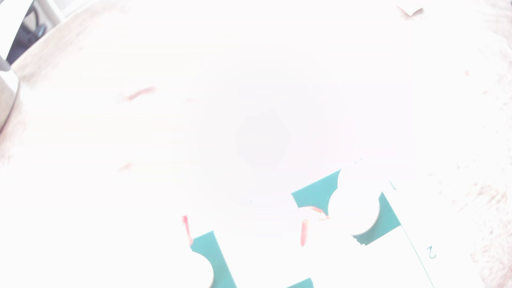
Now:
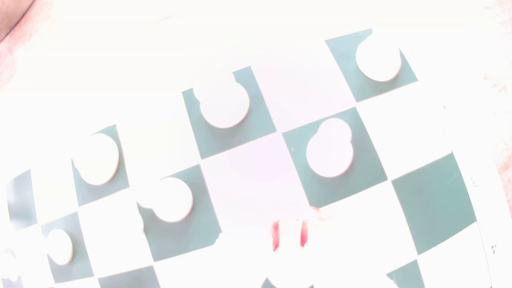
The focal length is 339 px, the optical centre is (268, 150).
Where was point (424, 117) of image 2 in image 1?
[406, 266]
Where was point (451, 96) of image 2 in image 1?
[438, 232]
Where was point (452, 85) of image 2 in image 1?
[440, 217]
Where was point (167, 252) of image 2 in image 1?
out of view
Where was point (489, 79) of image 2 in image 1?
[486, 193]
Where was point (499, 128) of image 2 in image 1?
[495, 248]
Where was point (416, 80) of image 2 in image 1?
[397, 223]
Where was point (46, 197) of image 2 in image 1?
out of view
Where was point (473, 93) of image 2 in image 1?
[466, 218]
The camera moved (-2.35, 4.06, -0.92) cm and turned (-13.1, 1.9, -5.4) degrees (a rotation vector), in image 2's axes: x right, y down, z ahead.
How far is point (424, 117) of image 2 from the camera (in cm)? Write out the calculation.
Match in image 1: (406, 266)
Lens distortion: too large to triangulate
Depth ≈ 14.4 cm
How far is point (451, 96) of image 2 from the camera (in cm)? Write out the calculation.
Match in image 1: (438, 232)
Lens distortion: too large to triangulate
Depth ≈ 14.6 cm
